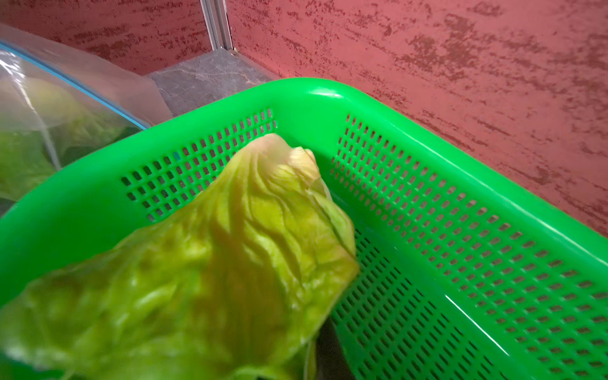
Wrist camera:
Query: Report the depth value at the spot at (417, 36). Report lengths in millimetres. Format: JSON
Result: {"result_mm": 231}
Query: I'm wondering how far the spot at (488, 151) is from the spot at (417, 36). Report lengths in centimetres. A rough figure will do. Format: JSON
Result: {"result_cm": 14}
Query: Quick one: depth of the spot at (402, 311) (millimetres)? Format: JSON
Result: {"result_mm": 178}
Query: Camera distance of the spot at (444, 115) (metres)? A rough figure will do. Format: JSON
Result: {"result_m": 0.25}
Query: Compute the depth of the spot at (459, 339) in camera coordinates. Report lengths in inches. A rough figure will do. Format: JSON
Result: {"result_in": 7}
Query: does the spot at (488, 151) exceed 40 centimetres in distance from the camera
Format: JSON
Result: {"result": false}
